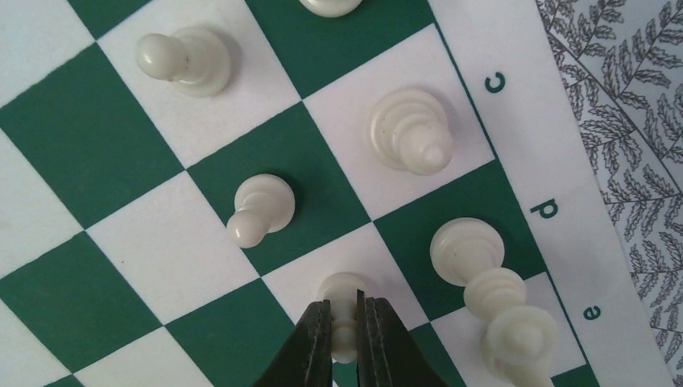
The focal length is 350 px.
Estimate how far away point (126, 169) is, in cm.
9.3
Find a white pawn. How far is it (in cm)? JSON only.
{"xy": [184, 58], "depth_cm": 6.8}
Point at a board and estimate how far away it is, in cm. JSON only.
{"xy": [141, 305], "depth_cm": 10.6}
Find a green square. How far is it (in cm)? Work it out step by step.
Pixel: (67, 293)
Opposite edges: (38, 259), (114, 351)
Size in pixels = √((114 − 38)² + (351 − 259)²) = 119 px
True size ≈ 3.7 cm
Distance from the camera = focal length × true size ÷ size in pixels = 350 × 3.7 ÷ 119 = 10.9 cm
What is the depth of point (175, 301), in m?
0.105
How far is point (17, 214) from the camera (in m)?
0.098
